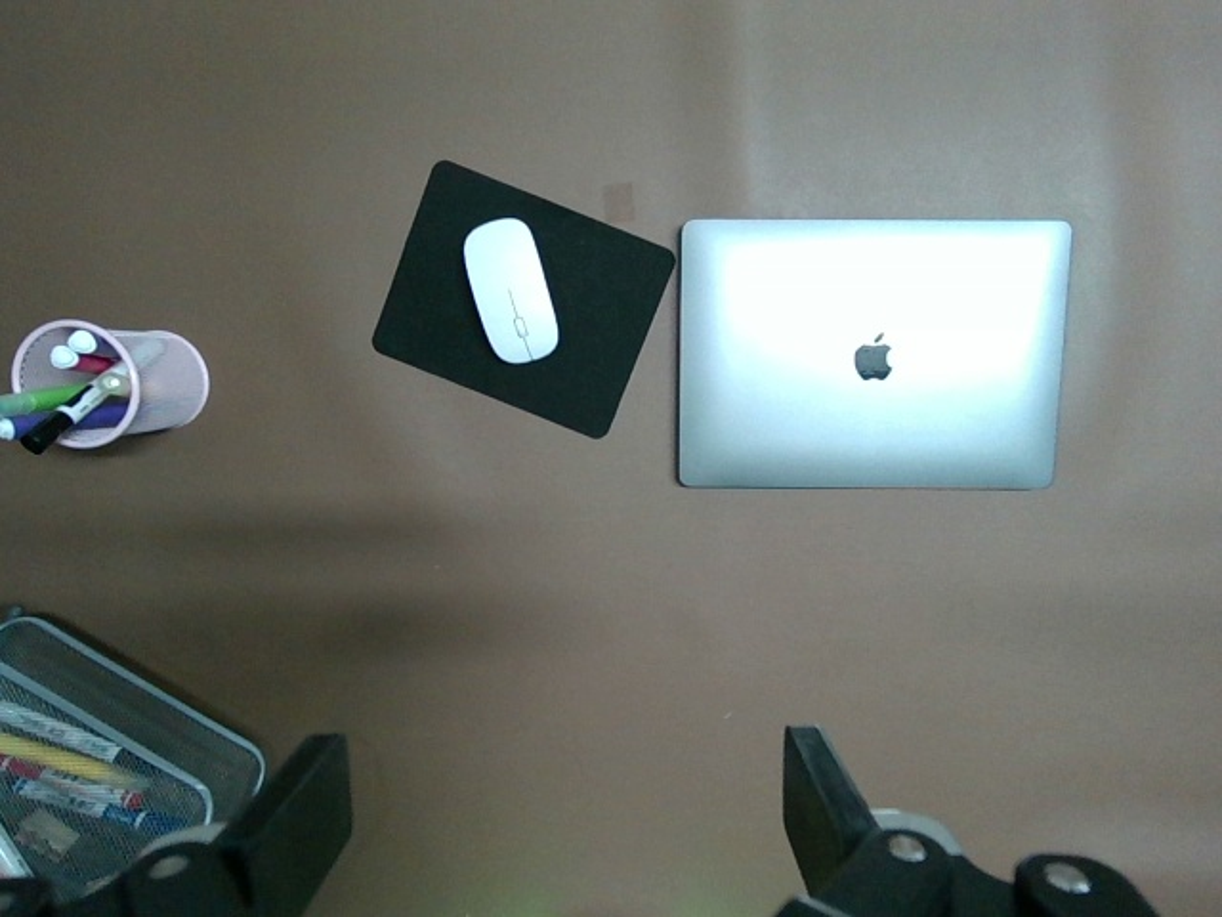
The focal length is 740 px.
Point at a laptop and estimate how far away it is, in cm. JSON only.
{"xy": [860, 352], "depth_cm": 58.5}
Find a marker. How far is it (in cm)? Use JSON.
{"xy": [107, 415], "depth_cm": 54.1}
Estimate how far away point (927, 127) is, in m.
0.567
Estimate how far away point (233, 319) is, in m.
0.605
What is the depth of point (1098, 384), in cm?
58.9
